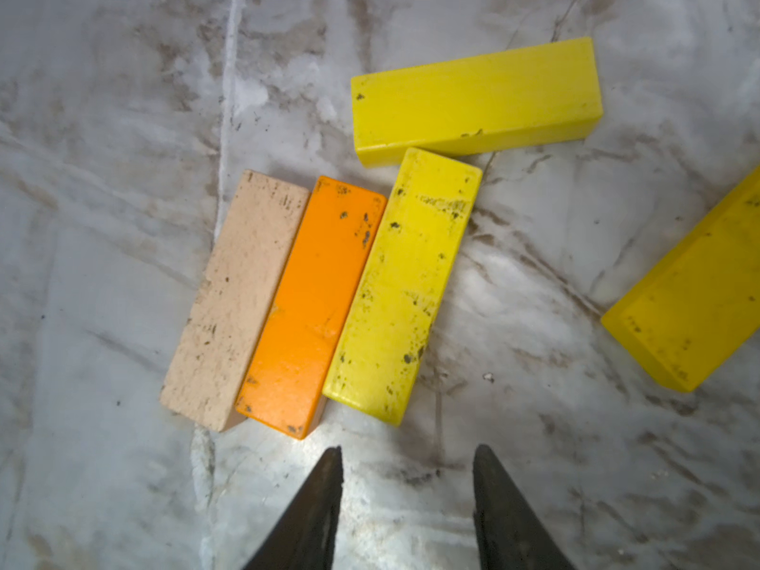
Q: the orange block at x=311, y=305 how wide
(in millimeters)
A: Something like 29 millimeters.
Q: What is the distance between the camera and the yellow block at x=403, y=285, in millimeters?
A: Close to 115 millimeters.
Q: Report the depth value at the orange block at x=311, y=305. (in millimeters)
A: I'd estimate 119 millimeters.
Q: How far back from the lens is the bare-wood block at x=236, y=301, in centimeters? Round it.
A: That's 12 centimeters.
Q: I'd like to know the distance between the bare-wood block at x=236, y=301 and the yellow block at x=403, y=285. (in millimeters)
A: roughly 65 millimeters
